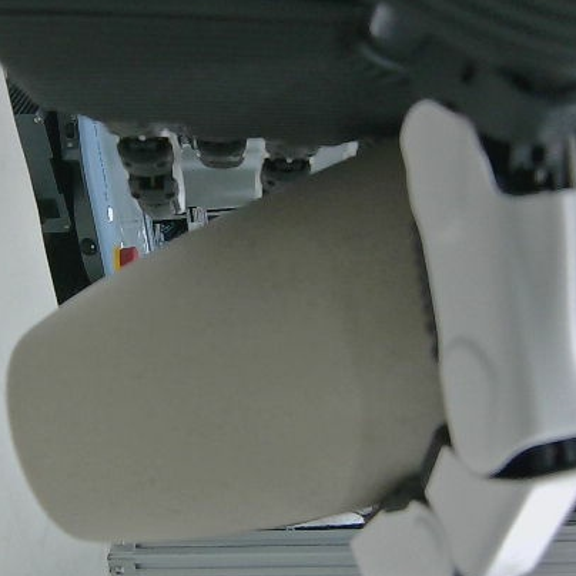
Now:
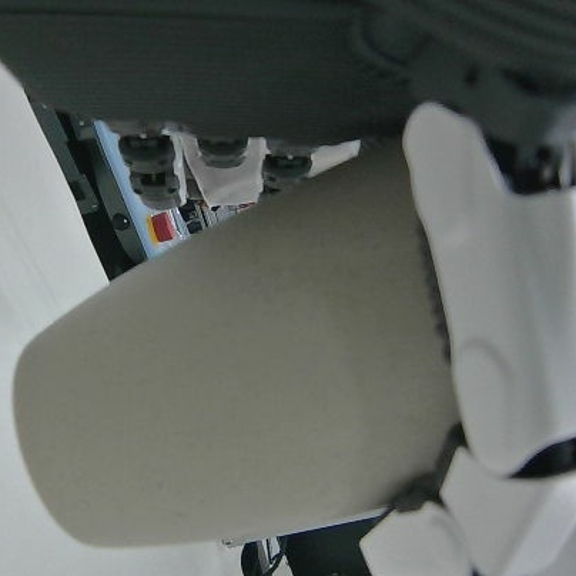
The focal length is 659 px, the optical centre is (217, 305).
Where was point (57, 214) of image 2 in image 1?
[12, 218]
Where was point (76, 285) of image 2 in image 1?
[13, 291]
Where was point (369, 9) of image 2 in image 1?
on the gripper
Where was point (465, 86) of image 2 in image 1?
on the gripper
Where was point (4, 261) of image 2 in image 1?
out of view
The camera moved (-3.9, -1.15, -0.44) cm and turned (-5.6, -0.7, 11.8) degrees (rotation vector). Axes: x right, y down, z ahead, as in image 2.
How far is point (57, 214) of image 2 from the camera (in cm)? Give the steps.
Same point in image 1: (12, 218)
Lens distortion: small
With the camera's turn undone = (12, 218) rotated by (5.6, 0.7, -11.8) degrees = (-2, 196)
Disparity in x = -2 - 57 = -59 px
Pixels from centre = -2 - 217 = -219 px
Depth = (focal length * move right - pixels from centre * move ahead) / disparity = (659 * (-3.9) - (-219) * (-0.44)) / (-59) = (-2570.1 - 96.36) / (-59) = -2666.46 / (-59) = 45.2 cm
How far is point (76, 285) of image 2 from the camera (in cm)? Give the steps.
Same point in image 1: (13, 291)
Lens distortion: small
With the camera's turn undone = (13, 291) rotated by (5.6, 0.7, -11.8) degrees = (16, 268)
Disparity in x = 16 - 76 = -60 px
Pixels from centre = 16 - 217 = -201 px
Depth = (focal length * move right - pixels from centre * move ahead) / disparity = (659 * (-3.9) - (-201) * (-0.44)) / (-60) = (-2570.1 - 88.44) / (-60) = -2658.54 / (-60) = 44.3 cm
